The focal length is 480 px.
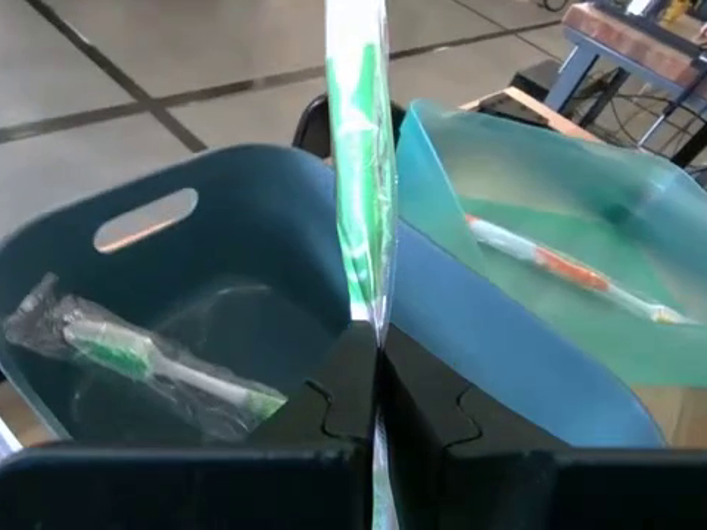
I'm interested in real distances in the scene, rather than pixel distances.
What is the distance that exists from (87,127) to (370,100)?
1.85m

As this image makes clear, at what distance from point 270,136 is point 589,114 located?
152.9cm

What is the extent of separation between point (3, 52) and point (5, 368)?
7.399ft

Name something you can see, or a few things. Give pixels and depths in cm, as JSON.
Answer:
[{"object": "wrapped green toothbrush", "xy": [360, 162], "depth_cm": 10.1}, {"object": "grey bin", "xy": [148, 295], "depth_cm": 19.3}]

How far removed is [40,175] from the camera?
4.587 feet

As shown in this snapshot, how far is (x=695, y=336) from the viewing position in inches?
10.81

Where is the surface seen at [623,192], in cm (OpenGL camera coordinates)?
(23.5, 6.4, -42.8)

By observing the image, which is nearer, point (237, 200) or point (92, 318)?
point (92, 318)

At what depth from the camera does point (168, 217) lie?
0.19 metres

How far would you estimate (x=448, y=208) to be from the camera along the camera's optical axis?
266 millimetres

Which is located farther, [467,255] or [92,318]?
[467,255]

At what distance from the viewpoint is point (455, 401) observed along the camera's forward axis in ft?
0.23

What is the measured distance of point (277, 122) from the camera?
207.3 cm

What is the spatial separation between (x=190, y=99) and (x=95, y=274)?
6.664 feet

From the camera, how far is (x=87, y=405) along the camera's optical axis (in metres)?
0.16

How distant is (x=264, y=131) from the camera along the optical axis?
1.99 metres

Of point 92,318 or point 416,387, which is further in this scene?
point 92,318

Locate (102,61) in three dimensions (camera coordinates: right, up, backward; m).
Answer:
(-1.065, 0.865, -1.954)
